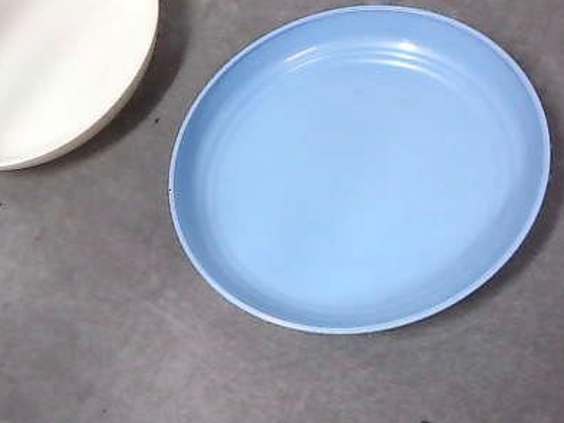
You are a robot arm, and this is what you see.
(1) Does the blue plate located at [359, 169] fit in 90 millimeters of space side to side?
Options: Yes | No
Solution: No
